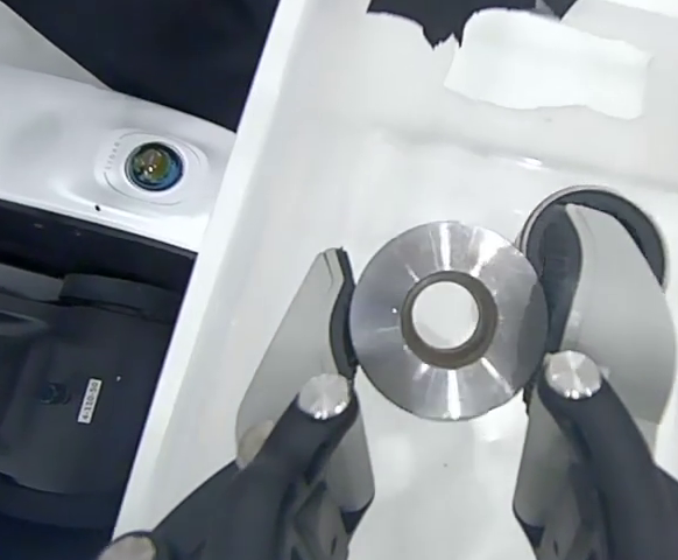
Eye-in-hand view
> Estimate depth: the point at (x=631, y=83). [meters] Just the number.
0.181
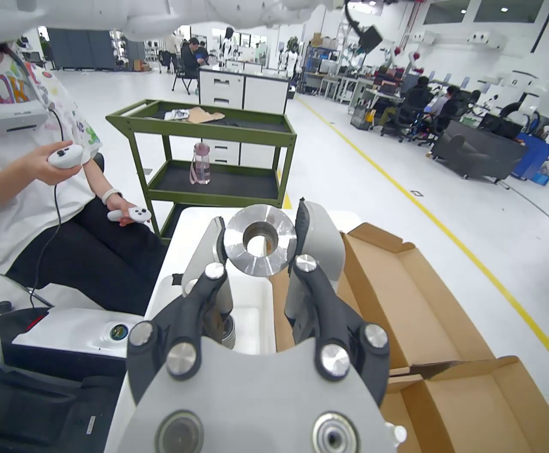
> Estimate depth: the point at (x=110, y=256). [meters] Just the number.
0.648
